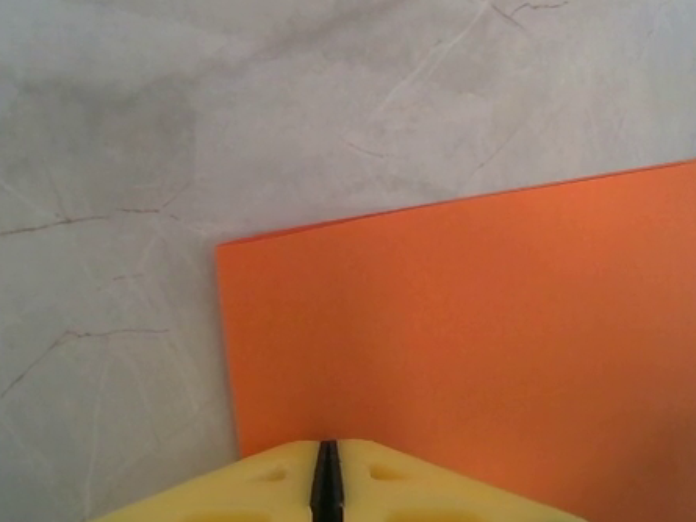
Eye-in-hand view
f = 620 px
Hey, is the orange paper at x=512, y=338 within 2 cm of your fingertips right now? Format: JSON
Answer: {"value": false}
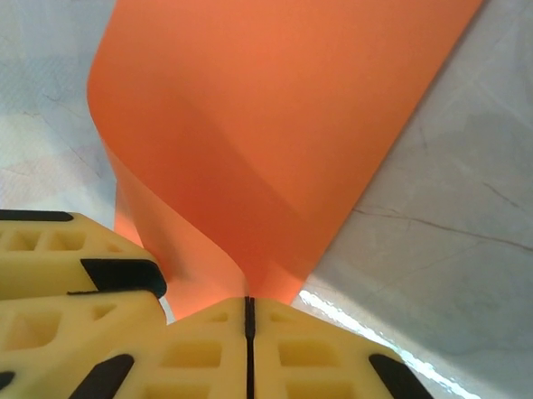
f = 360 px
Hey, is the orange paper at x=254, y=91 within 2 cm of your fingertips right now? Format: JSON
Answer: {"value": false}
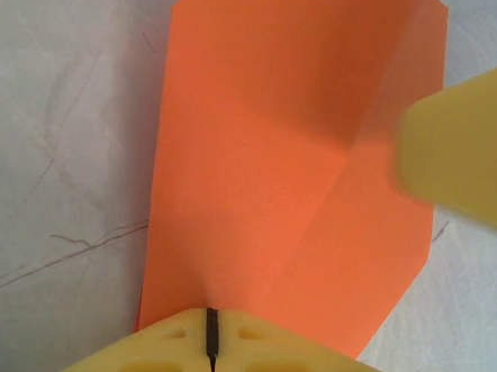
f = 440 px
Hey, is the thin bright orange paper sheet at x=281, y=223 within 4.4 cm of your fingertips right now? Format: JSON
Answer: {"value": true}
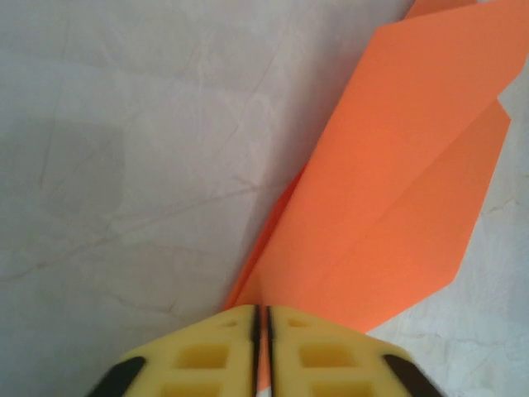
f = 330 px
Hey, is the thin bright orange paper sheet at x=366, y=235 within 11 cm of your fingertips right now? Format: JSON
Answer: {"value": true}
